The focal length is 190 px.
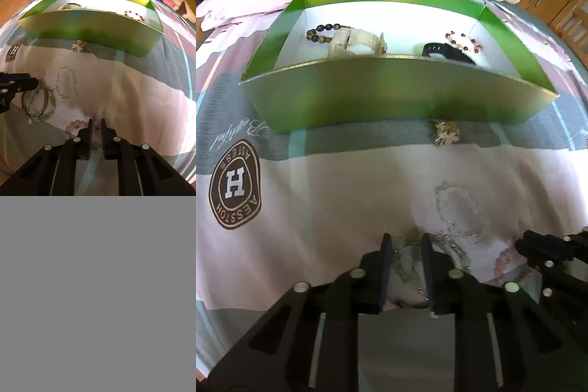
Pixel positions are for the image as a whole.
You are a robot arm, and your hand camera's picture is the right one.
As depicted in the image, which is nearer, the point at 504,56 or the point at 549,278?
the point at 549,278

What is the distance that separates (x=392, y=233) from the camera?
137 millimetres

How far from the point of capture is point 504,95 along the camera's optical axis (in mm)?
120

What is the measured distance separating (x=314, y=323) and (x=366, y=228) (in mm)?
86

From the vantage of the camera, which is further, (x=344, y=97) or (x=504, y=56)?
(x=504, y=56)

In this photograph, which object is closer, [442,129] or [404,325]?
[404,325]

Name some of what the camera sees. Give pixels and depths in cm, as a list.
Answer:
- bedspread [332,192]: 13.5 cm
- green box [393,87]: 11.0 cm

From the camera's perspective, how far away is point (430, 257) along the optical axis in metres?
0.091

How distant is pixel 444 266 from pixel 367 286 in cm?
3.8

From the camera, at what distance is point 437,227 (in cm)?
14.2

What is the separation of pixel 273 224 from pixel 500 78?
8.07 inches

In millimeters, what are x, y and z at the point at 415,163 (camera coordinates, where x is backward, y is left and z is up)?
(-149, -19, 27)

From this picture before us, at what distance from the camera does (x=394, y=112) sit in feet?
0.461

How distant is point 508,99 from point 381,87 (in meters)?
0.114

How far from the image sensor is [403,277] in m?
0.131

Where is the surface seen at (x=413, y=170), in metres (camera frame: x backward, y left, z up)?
(-0.148, -0.017, 0.020)

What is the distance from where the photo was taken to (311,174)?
0.444 feet

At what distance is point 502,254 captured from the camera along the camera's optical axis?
0.477 ft
